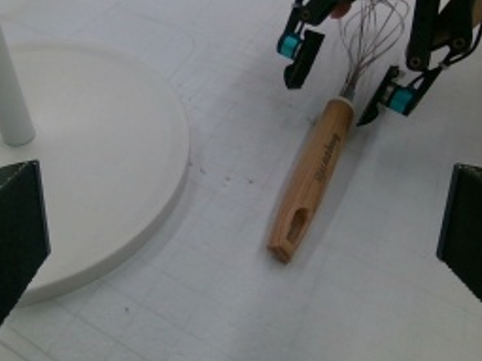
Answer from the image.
[request] With view-space z negative in front of the camera, would the wooden handle or the whisk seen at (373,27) have a z of smaller magnitude? Answer the wooden handle or the whisk.
[reply] The wooden handle.
[request] If air were blown at the whisk from the photo's middle outward, which way would the whisk be pushed, left or right?
[reply] Right.
[request] If pixel rows were numbered from the bottom of the photo upward, which of the whisk or the wooden handle would sit on a higher-numbered row?
[reply] The whisk.
[request] Suppose the arm on whichever side of the frame is closer handles the whisk. Is that the right-side arm?
[reply] Yes.
[request] Scanning the photo from its left edge to its right, does the centre come before or after the wooden handle?
[reply] Before.
[request] Poking the wooden handle so it moves away from the image's vertical centre line: right or left side?
[reply] Left.
